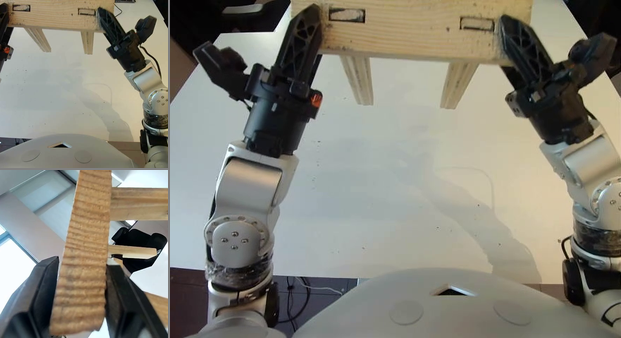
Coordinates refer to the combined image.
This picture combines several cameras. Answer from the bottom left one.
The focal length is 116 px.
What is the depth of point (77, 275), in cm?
7.1
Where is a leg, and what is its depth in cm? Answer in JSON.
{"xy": [153, 203], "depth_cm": 11.8}
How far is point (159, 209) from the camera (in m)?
0.125
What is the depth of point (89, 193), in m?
0.096
